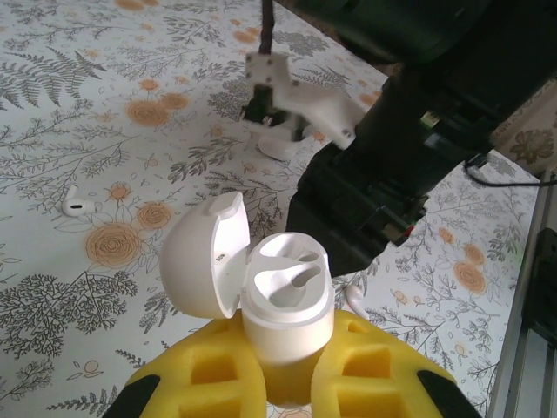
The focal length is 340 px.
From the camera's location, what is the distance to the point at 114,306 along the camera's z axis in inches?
9.31

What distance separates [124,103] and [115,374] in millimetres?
282

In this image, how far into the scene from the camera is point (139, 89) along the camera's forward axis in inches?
15.62

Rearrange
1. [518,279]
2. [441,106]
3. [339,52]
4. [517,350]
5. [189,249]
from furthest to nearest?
[339,52]
[518,279]
[517,350]
[441,106]
[189,249]

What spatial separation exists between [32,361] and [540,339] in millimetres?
447

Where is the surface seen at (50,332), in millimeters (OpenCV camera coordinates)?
(-147, 78, 214)

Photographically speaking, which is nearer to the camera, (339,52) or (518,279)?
(518,279)

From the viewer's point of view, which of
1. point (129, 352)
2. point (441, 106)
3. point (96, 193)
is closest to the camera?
point (441, 106)

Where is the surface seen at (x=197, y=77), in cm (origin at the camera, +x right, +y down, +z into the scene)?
(-11.2, -17.6, 45.1)

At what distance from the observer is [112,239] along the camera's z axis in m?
0.267

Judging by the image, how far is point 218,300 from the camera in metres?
0.065

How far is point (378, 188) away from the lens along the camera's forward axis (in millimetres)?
179

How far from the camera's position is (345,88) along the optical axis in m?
0.572

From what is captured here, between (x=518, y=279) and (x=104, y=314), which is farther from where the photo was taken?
(x=518, y=279)

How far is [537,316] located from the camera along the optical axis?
14.00 inches

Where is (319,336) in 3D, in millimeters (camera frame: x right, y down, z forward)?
(8, 26, 69)

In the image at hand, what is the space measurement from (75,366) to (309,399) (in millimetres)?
195

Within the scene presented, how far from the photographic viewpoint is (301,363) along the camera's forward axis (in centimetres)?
7.0

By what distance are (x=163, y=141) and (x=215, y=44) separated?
25.2 centimetres

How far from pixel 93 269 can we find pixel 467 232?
0.412 m

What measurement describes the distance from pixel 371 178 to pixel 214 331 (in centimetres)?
13.1

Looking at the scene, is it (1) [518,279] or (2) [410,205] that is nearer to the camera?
(2) [410,205]

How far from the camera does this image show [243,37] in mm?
573
